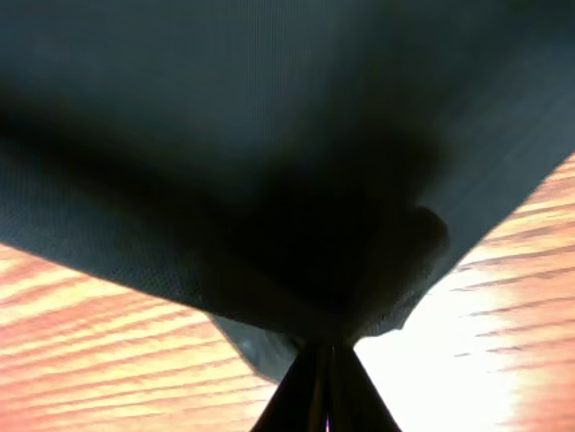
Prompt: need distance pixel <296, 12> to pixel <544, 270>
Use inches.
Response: It's about 4.8 in.

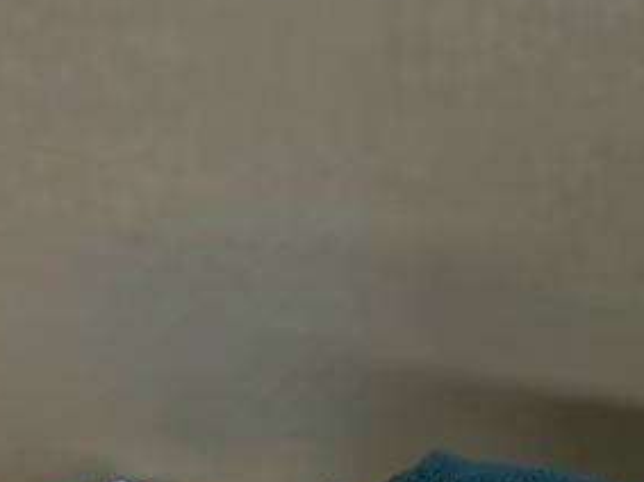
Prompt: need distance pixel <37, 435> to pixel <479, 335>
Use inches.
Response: It's about 14.3 in.

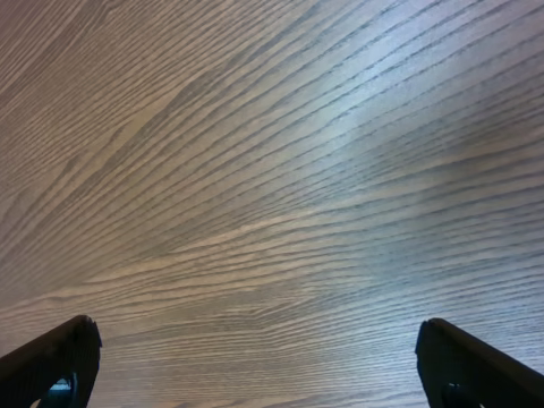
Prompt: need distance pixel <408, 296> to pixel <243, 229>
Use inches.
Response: It's about 5.3 in.

